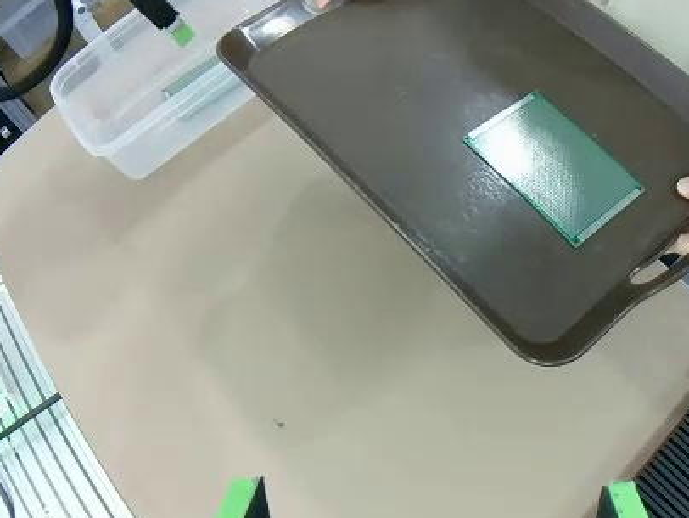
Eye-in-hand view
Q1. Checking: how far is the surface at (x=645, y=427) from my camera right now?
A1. 20.7 in

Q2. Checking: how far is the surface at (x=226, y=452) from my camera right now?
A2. 23.3 in

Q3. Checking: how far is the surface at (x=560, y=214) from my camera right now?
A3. 17.4 in

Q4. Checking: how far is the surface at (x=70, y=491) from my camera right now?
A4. 29.1 in

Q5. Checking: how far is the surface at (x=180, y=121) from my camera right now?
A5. 27.9 in

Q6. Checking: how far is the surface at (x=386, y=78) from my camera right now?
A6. 20.6 in

